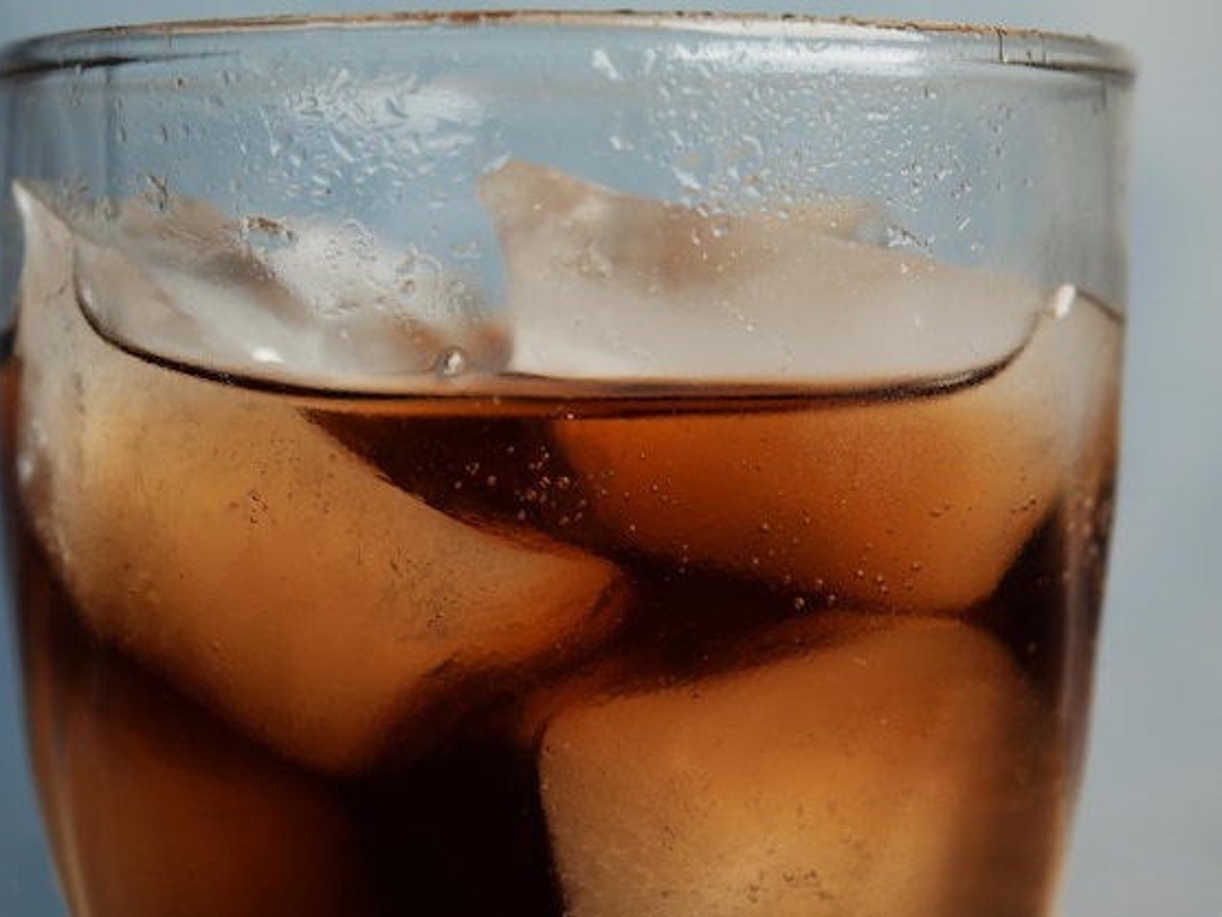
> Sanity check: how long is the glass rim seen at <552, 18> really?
75 mm
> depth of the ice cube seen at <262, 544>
221 mm
